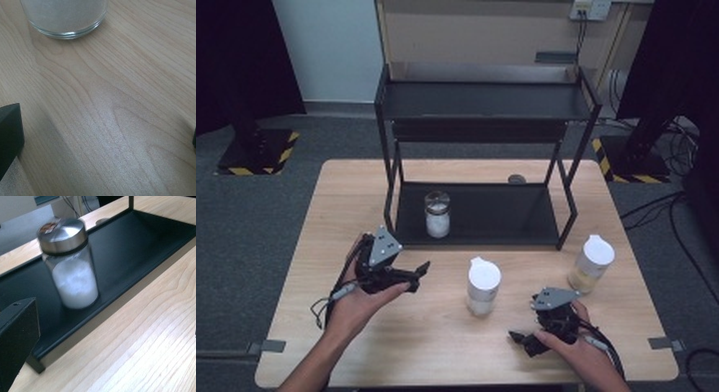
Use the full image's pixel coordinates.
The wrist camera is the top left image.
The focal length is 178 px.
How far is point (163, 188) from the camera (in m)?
0.08
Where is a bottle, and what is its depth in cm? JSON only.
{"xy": [64, 18], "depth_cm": 9.7}
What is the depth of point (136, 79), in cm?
10.5
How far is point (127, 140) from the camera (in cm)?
8.8
